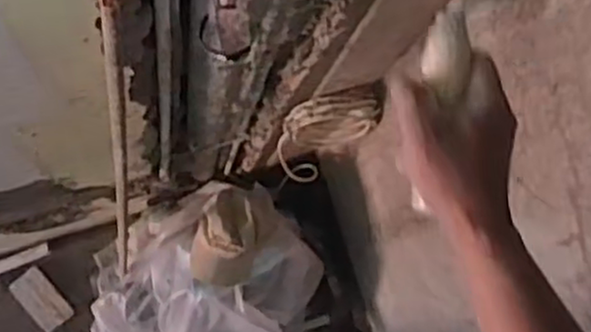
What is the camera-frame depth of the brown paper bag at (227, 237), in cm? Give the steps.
Edges: (223, 189), (223, 287)
True size parallel to the image plane ≈ 24.3 cm
Size in pixels = 287 - 189 = 98 px
Focal length ≈ 720 px
Distance = focal length * true size / size in pixels = 720 * 24.3 / 98 = 178.5 cm
